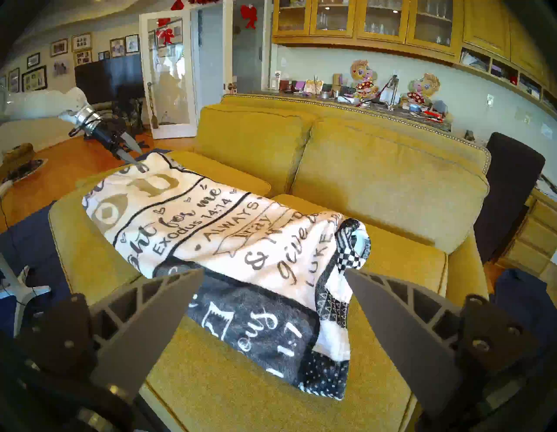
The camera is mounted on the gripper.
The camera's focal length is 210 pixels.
<question>Please tell me the depth of the surface at (278, 306) as seen from the camera. Tell me briefly.</question>
<answer>Depth: 315 millimetres.</answer>
<question>Which lies at the greater depth: the surface at (184, 381) or the surface at (368, 301)? Tell me briefly.</question>
<answer>The surface at (184, 381) is further away.</answer>
<question>How far does the surface at (191, 49) lie from the point of view of this shot? Tell me briefly.</question>
<answer>It's roughly 2899 millimetres from the lens.</answer>
<question>How far off is the surface at (111, 290) from whoever took this picture? Tell me briefly.</question>
<answer>It's roughly 417 millimetres from the lens.</answer>
<question>The surface at (116, 35) or the surface at (416, 51): which one is nearer the camera? Tell me briefly.</question>
<answer>The surface at (416, 51), by the look of it.</answer>
